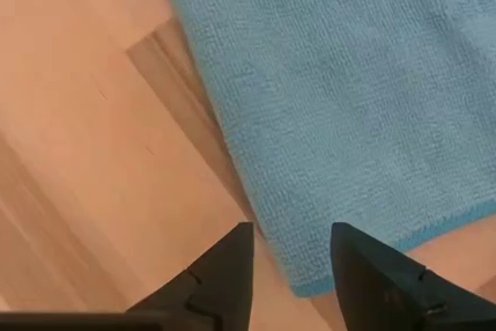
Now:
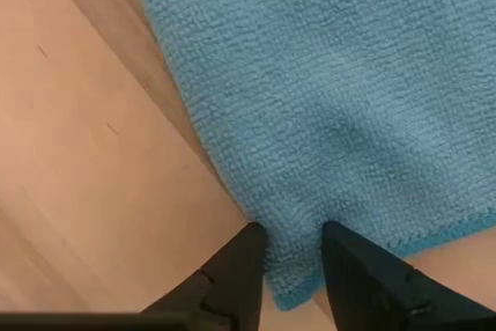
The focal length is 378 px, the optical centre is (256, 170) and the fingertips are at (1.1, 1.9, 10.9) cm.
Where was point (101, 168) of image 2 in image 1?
[140, 181]
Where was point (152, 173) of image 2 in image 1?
[179, 186]
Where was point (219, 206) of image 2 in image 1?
[229, 213]
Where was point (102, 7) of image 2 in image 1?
[150, 63]
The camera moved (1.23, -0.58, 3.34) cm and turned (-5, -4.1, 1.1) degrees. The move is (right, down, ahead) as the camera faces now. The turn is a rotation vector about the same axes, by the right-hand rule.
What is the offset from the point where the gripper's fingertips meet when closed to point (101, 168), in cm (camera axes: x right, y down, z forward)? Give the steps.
In image 1: (140, 181)
Lens distortion: small
Without the rotation = (140, 181) rotated by (5, 4.1, -1.1) degrees = (169, 150)
Shift in x = 169 − 101 = 68 px
Pixels from centre = 169 − 256 = -87 px
Depth = (focal length × move right − pixels from centre × move ahead) / shift = (378 × 1.23 − (-87) × 3.34) / 68 = (464.94 − (-290.58)) / 68 = 755.52 / 68 = 11.1 cm
Right of the camera = (x − centre x) × depth / focal length = (101 − 256) × 11.1 / 378 = -4.6 cm
Down from the camera = (y − centre y) × depth / focal length = (168 − 170) × 11.1 / 378 = -0.1 cm
Offset = (right, down, depth) − fingertips = (-4.6, -0.1, 11.1) − (1.1, 1.9, 10.9) = (-5.7, -2.0, 0.2) cm
Between the fingers? no
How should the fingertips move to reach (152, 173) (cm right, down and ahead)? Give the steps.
In image 1: (179, 186)
Lens distortion: small
Without the rotation = (179, 186) rotated by (5, 4.1, -1.1) degrees = (207, 154)
Shift in x = 207 − 152 = 55 px
Pixels from centre = 207 − 256 = -49 px
Depth = (focal length × move right − pixels from centre × move ahead) / shift = (378 × 1.23 − (-49) × 3.34) / 55 = (464.94 − (-163.66)) / 55 = 628.6 / 55 = 11.4 cm
Right of the camera = (x − centre x) × depth / focal length = (152 − 256) × 11.4 / 378 = -3.1 cm
Down from the camera = (y − centre y) × depth / focal length = (173 − 170) × 11.4 / 378 = 0.1 cm
Offset = (right, down, depth) − fingertips = (-3.1, 0.1, 11.4) − (1.1, 1.9, 10.9) = (-4.2, -1.8, 0.5) cm
Between the fingers? maybe
